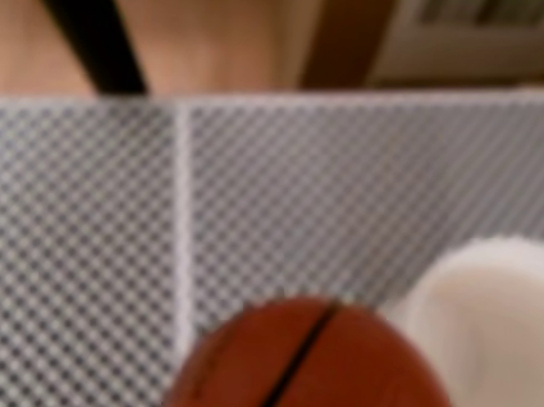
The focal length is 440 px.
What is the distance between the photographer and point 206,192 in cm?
26.0

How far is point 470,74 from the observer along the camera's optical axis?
515 millimetres

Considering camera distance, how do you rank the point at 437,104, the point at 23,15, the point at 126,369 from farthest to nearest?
the point at 23,15
the point at 437,104
the point at 126,369

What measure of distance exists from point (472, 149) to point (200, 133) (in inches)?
6.71

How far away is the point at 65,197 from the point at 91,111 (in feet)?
0.17

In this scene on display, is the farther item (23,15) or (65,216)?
(23,15)

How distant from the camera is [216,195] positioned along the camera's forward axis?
0.26 m

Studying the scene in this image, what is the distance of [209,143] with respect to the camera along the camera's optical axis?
0.27m

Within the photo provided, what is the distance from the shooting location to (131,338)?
241 millimetres

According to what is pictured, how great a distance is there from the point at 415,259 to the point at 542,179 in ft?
0.33

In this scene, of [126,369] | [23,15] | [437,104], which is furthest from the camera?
[23,15]

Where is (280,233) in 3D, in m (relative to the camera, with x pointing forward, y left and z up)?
(0.260, -0.005, -0.018)

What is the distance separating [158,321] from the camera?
0.24 meters

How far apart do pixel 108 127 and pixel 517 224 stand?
10.03 inches

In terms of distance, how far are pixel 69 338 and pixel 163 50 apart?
0.64 metres

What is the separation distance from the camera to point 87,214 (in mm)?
251

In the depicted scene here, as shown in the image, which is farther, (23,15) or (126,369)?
(23,15)

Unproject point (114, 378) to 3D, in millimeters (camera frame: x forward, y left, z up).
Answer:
(237, 84, -94)

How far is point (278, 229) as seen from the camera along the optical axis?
0.855ft

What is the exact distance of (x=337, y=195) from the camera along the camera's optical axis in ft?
0.88

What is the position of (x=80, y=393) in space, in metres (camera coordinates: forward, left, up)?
(0.234, 0.102, -0.101)

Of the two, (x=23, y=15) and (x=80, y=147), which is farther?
(x=23, y=15)

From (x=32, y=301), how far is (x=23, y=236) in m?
0.04
